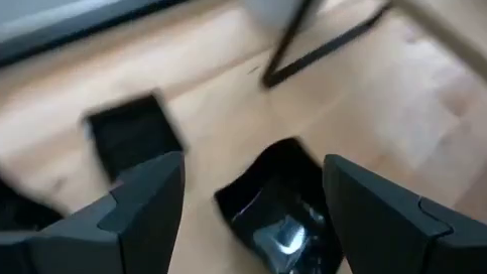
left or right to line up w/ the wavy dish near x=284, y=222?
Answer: Right
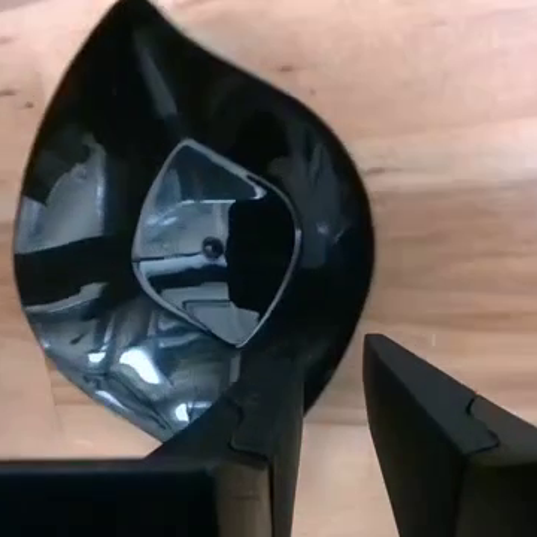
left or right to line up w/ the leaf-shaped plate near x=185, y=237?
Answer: Left
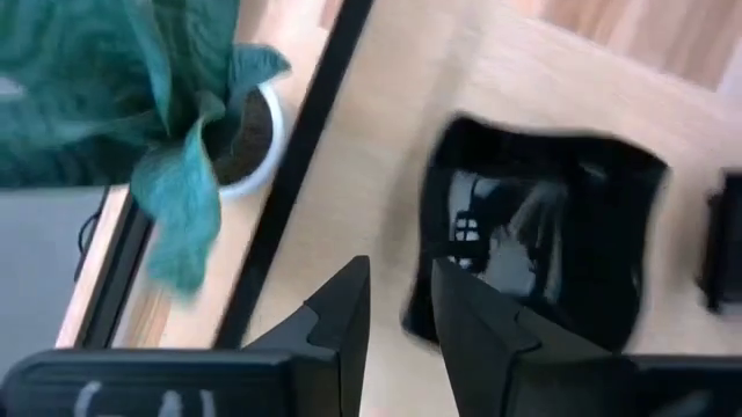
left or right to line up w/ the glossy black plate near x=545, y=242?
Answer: Right
